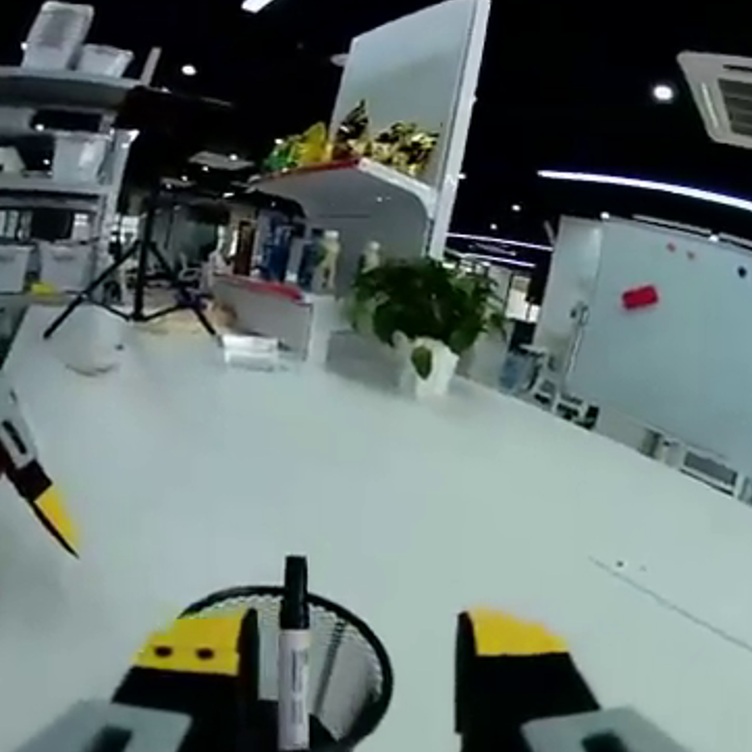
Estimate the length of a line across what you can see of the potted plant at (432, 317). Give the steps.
Actual size ≈ 26.7 cm
Edges: (379, 264), (465, 349)
Apparent size = √((465 - 379)² + (349 - 264)²) = 121 px
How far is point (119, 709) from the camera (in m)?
0.051
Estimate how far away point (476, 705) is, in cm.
6.2
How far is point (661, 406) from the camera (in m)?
1.040
